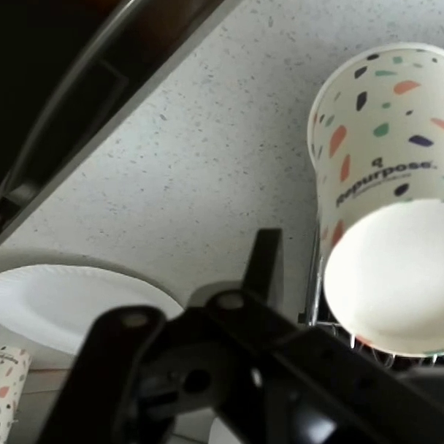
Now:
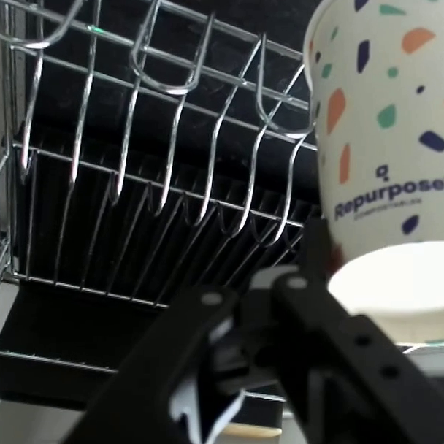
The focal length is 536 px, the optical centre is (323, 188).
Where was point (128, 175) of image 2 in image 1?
hidden
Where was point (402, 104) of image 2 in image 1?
moved
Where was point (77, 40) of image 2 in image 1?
hidden
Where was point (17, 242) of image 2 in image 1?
hidden
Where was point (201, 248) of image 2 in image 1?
out of view
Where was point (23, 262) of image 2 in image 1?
hidden
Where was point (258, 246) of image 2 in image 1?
out of view
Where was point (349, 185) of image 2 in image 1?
moved
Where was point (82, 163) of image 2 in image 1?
hidden
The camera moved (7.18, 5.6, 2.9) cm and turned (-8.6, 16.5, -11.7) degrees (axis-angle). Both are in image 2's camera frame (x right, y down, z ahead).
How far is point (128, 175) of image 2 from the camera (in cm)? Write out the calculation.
Match in image 1: hidden, so can't triangulate
Estimated depth ≈ 37.5 cm
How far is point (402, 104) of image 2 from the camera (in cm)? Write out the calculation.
Match in image 1: it moved, so can't triangulate
Estimated depth ≈ 14.7 cm
